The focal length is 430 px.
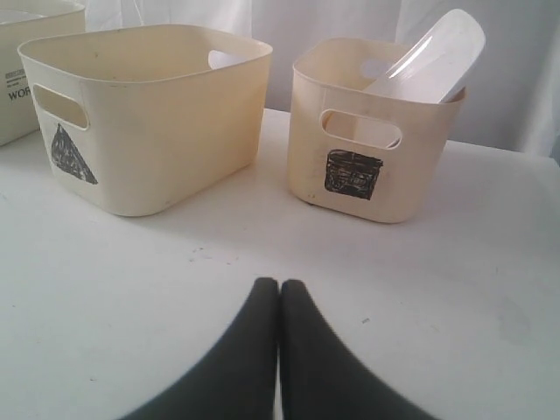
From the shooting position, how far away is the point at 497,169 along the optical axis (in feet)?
1.929

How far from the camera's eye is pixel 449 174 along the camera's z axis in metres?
0.564

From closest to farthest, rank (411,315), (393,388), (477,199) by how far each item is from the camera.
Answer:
(393,388)
(411,315)
(477,199)

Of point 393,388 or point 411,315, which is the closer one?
point 393,388

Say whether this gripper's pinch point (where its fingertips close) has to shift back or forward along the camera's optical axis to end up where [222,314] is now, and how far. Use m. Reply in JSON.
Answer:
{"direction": "forward", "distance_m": 0.225}

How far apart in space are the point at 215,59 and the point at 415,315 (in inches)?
16.16

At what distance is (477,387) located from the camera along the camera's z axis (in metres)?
0.299

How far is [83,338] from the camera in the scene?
323mm

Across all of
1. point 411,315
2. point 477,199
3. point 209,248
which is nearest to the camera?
point 411,315

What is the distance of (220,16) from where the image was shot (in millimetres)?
760

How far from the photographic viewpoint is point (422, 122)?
390 mm

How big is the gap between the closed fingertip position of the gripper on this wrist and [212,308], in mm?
245

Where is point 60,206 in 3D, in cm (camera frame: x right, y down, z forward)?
(-23.6, 1.5, 47.1)

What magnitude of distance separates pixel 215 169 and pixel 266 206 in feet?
0.245

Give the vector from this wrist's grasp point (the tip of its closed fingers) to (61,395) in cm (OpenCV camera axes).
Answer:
(-14.1, 10.0, 16.3)

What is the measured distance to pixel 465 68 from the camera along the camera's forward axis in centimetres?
37.2

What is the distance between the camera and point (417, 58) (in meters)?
0.543

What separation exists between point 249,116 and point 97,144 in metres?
0.174

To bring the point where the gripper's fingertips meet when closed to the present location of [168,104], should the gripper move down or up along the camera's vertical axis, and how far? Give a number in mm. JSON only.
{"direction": "up", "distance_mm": 110}

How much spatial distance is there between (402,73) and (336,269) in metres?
0.299

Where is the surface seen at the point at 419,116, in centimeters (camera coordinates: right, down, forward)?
(12.5, -6.7, 38.3)

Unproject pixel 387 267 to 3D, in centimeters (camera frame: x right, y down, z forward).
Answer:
(10.0, 6.9, 40.0)

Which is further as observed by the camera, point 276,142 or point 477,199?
point 276,142

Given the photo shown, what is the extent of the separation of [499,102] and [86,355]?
68.4 centimetres

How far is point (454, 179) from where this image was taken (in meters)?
0.550

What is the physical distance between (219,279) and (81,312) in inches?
4.37
